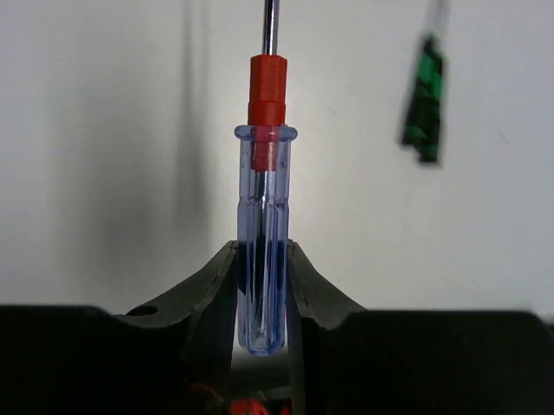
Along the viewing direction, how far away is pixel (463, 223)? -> 33 cm.
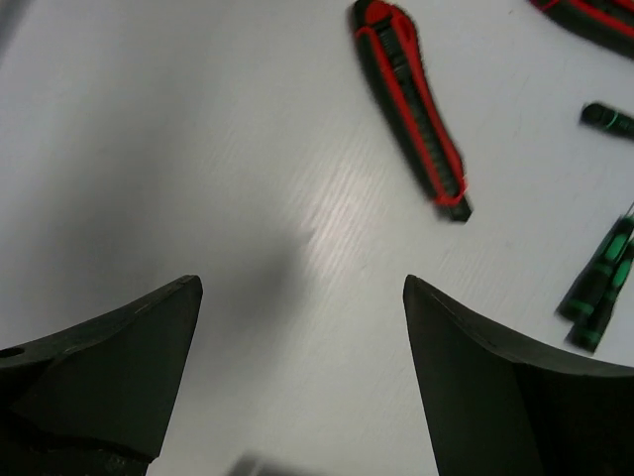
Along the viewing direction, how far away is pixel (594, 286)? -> 30 cm.
